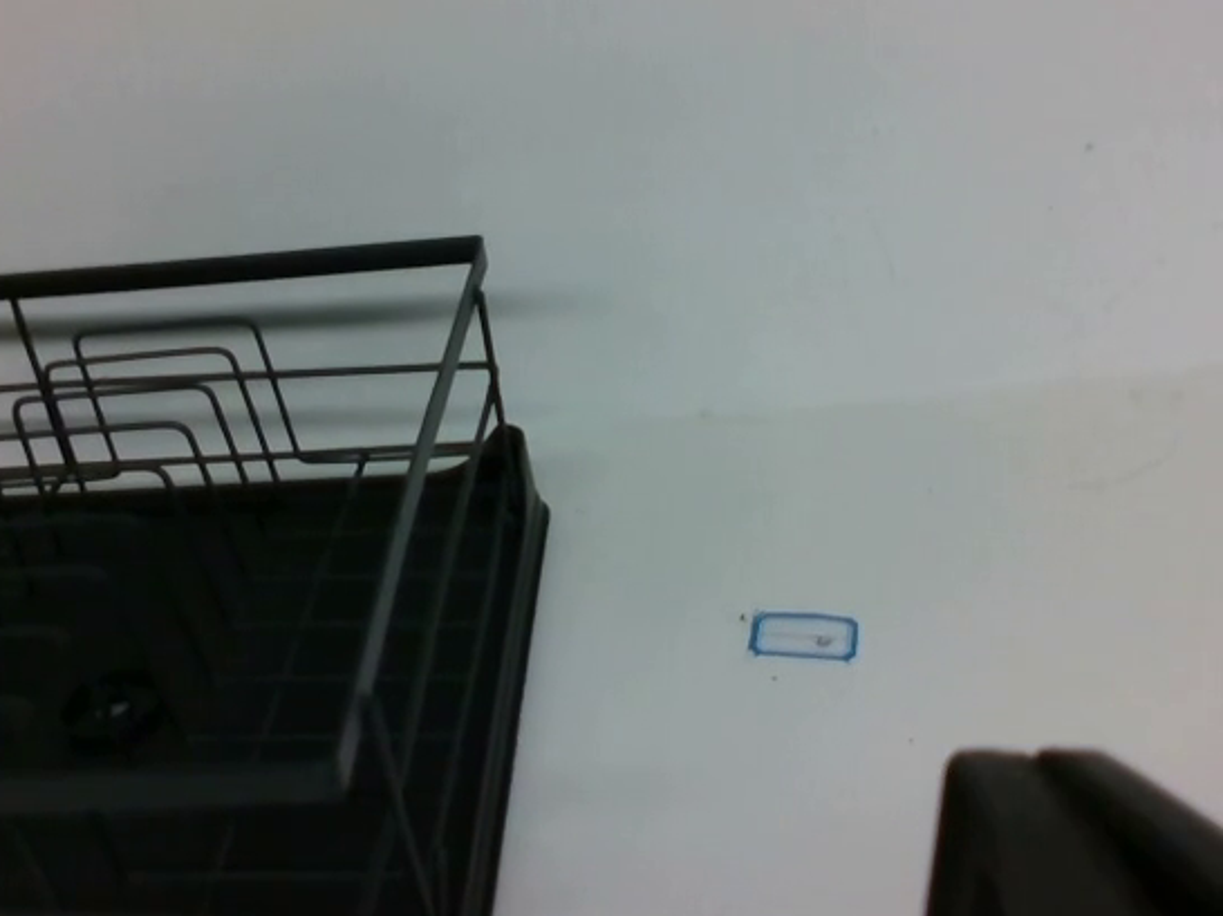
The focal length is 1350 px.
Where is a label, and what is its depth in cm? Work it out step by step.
Pixel: (800, 634)
Opposite edges: (748, 634), (858, 639)
Size in pixels = sqrt((858 - 748)**2 + (639 - 634)**2) = 110 px
Actual size ~ 3.9 cm
Depth = focal length * actual size / size in pixels = 1350 * 3.9 / 110 = 47.9 cm
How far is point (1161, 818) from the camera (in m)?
0.10
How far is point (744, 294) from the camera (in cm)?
59.7
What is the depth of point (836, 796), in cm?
44.2
